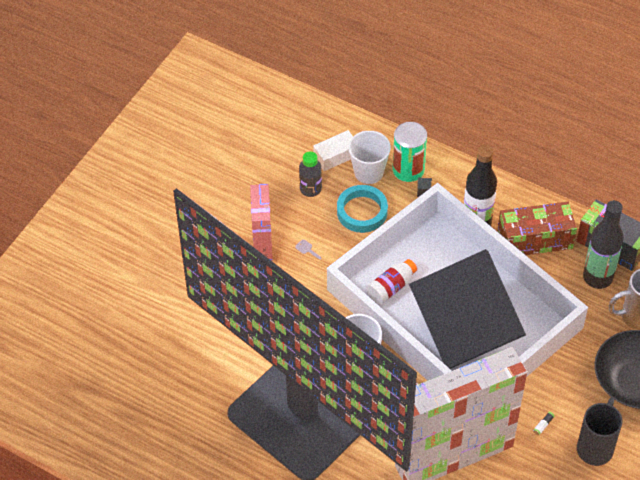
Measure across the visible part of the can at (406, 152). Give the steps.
Real size: about 6.4 cm
Edges: (393, 152), (425, 152)
Apparent size = 425 - 393 = 32 px
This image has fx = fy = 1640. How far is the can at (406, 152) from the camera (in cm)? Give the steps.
Distance = focal length * real size / apparent size = 1640 * 6.4 / 32 = 328.0 cm
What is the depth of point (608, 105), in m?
4.270
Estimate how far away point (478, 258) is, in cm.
304.2
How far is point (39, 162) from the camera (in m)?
4.178
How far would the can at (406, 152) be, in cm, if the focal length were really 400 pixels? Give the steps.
Distance = focal length * real size / apparent size = 400 * 6.4 / 32 = 80.0 cm
